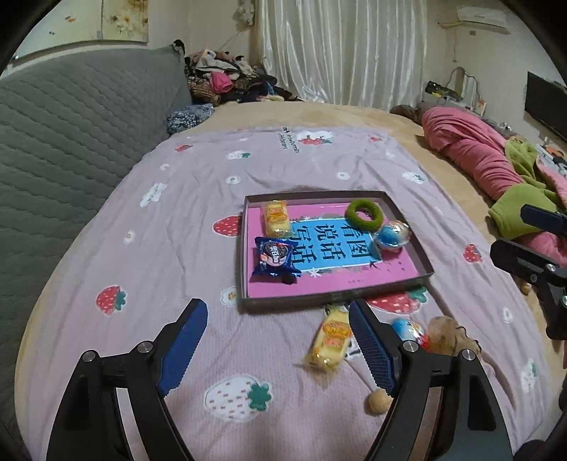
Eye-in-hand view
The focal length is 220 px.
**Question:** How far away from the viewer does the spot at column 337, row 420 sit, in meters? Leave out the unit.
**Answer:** 0.179

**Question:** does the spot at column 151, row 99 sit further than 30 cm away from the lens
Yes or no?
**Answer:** yes

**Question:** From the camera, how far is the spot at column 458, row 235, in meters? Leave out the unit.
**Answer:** 0.373

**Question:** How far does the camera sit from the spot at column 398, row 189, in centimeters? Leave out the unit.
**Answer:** 48.8

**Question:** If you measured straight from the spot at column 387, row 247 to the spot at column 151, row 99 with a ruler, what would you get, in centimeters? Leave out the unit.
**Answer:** 117.5

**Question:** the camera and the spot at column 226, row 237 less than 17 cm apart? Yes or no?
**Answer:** no

